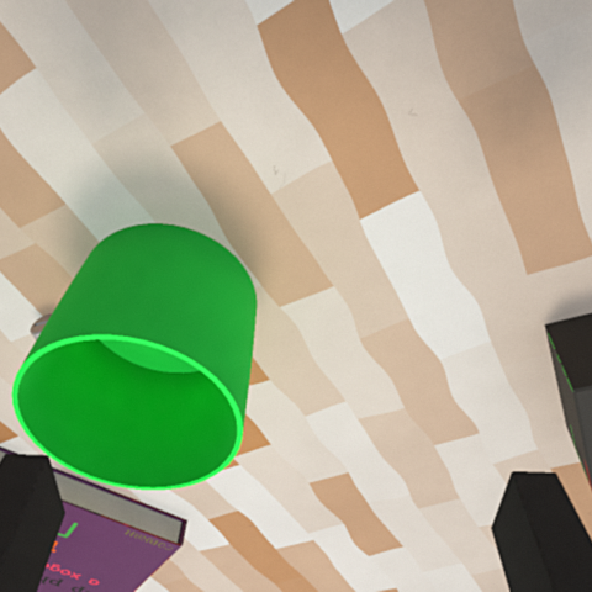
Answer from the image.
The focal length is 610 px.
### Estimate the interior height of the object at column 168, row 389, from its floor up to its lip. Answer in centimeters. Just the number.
5.1

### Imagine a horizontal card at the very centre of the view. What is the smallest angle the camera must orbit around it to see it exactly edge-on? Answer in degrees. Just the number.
52

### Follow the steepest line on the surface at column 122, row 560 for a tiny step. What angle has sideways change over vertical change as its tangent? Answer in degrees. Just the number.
90

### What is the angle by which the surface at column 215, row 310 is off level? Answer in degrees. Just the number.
89

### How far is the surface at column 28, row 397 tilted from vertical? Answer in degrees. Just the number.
0

